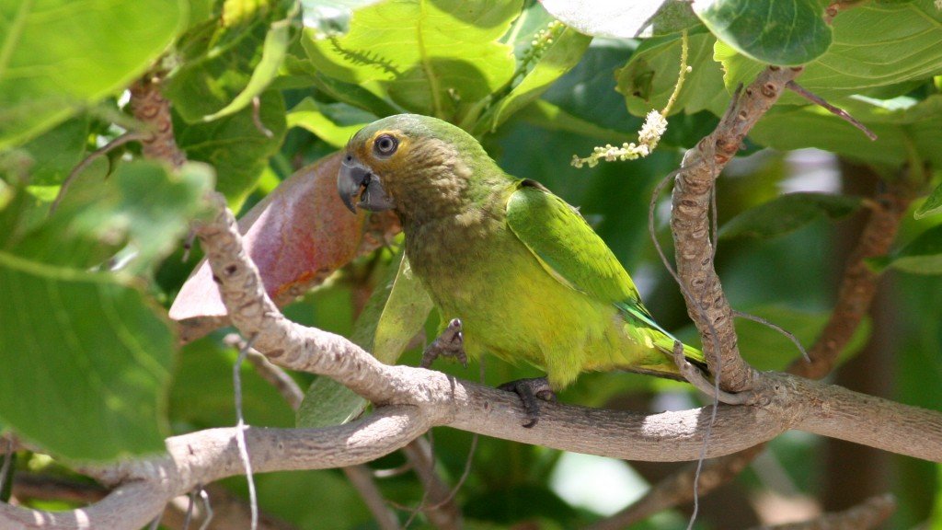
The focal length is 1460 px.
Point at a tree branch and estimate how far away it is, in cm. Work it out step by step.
Location: (696, 224)
Endpoints: (721, 385), (770, 66)
Size in pixels = sqrt((770 - 721)^2 + (385 - 66)^2) = 323 px
True size ≈ 15.5 cm
Depth = focal length * true size / size in pixels = 1460 * 15.5 / 323 = 70.1 cm
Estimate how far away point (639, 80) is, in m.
0.833
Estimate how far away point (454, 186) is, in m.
0.893
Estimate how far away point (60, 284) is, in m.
0.563
